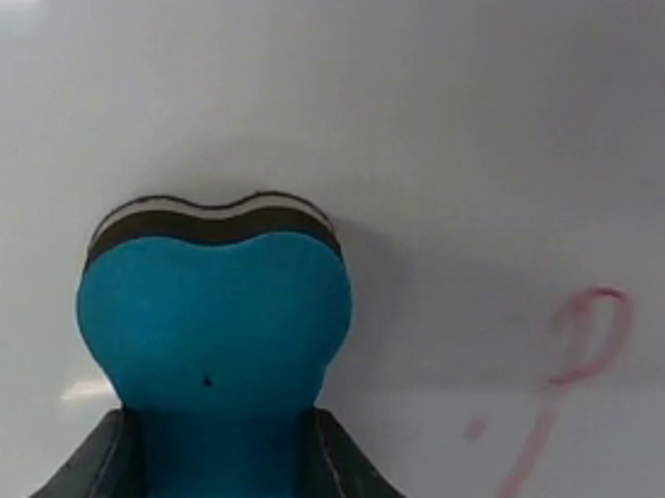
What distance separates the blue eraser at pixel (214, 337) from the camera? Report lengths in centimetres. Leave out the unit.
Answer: 13.7
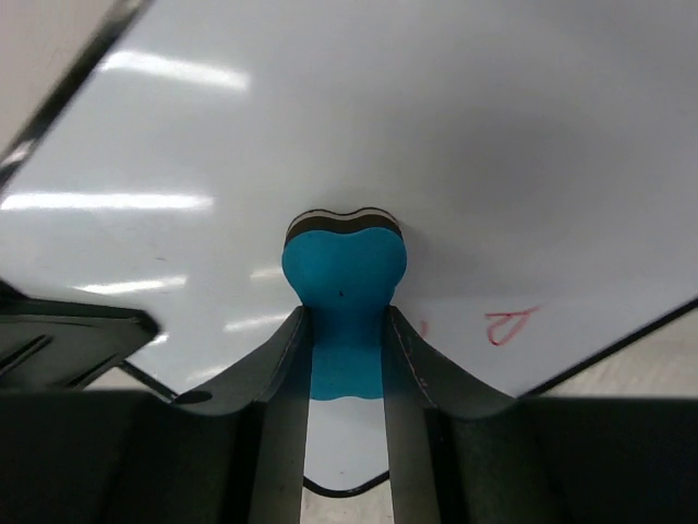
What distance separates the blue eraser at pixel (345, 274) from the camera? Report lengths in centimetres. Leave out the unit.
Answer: 14.0
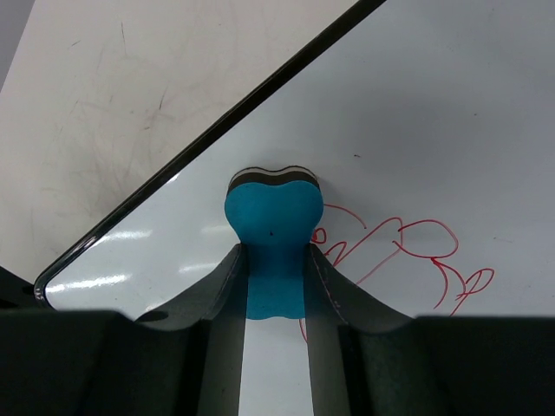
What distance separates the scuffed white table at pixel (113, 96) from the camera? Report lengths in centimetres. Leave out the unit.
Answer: 37.9
